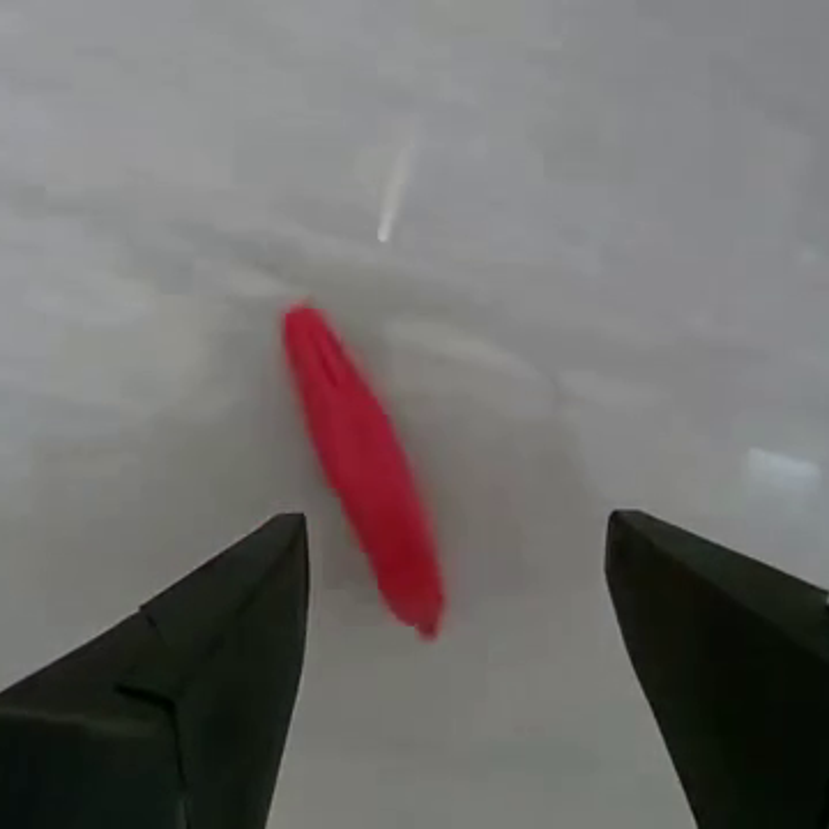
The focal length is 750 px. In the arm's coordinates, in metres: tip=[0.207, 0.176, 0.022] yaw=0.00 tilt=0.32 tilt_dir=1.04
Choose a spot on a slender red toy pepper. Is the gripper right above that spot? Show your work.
Slender red toy pepper: at (360, 470)
Spot straight below the gripper: (424, 525)
Error right in the picture ≈ -0.011 m
Error up in the picture ≈ 0.010 m
Picture right, in the arm's axes = (cos(yaw), sin(yaw)) = (cos(0.00), sin(0.00)) = (1.000, 0.000)
Picture up, in the arm's axes = (-sin(yaw), cos(yaw)) = (0.000, 1.000)
Move = error right · picture right + error up · picture up = -0.011 · (1.000, 0.000) + 0.010 · (0.000, 1.000) = (-0.011, 0.010) m
Target = tip + move = (0.207, 0.176) + (-0.011, 0.010) = (0.196, 0.186) m
Length of the move = √((-0.011)² + 0.010²) = 0.015 m
Lined up (within 0.02 m)? 0.015 < 0.02, so yes
